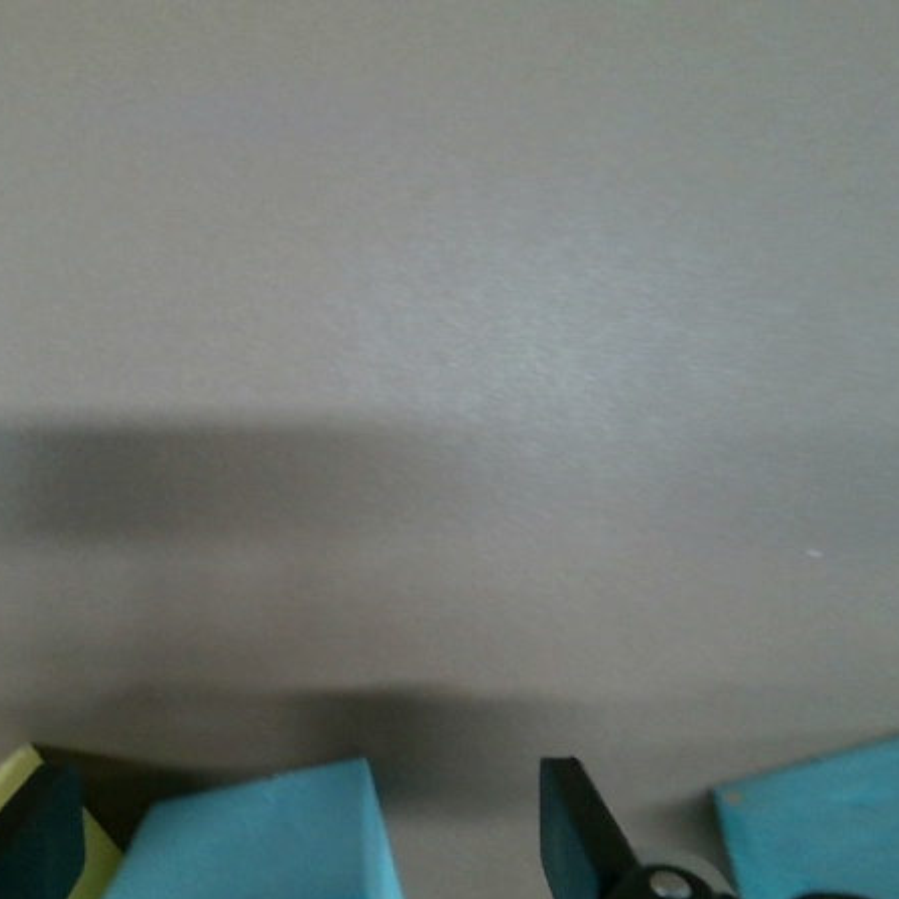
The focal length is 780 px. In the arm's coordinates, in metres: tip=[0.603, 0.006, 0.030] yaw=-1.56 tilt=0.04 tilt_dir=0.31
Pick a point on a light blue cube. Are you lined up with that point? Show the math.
Light blue cube: pixel (254, 889)
Going straight down, the gripper lands at: (321, 709)
Offset right in the picture ≈ -0.011 m
Offset up in the picture ≈ -0.019 m
Picture right, in the arm's axes = (cos(yaw), sin(yaw)) = (cos(-1.56), sin(-1.56)) = (0.011, -1.000)
Picture up, in the arm's axes = (-sin(yaw), cos(yaw)) = (1.000, 0.011)
Move = offset right × picture right + offset up × picture up = -0.011 × (0.011, -1.000) + (-0.019) × (1.000, 0.011) = (-0.019, 0.011) m
Target = tip + move = (0.603, 0.006) + (-0.019, 0.011) = (0.584, 0.017) m
Distance to move = √((-0.019)² + 0.011²) = 0.022 m
Lined up (within 0.02 m)? 0.022 ≥ 0.02, so no
